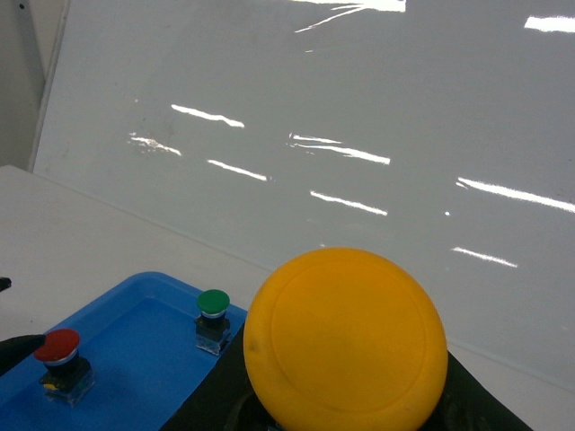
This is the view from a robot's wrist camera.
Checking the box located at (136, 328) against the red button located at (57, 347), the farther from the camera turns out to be the box.
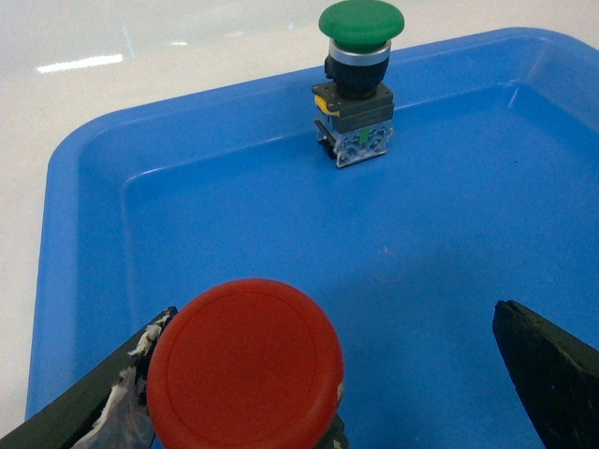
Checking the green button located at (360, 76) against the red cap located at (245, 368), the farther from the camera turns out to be the green button.
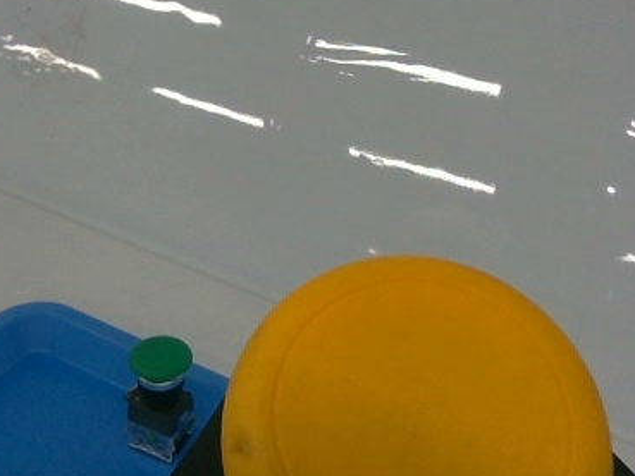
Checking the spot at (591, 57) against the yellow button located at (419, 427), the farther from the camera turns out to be the spot at (591, 57).
